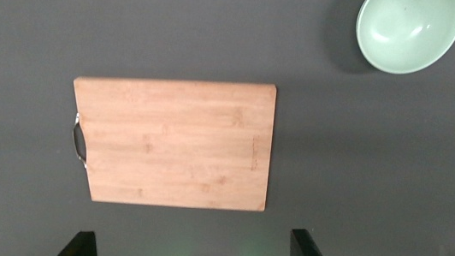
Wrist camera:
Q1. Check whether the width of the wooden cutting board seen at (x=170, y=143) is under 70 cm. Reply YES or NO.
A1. YES

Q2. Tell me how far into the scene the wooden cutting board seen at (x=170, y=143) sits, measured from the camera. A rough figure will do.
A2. 23 in.

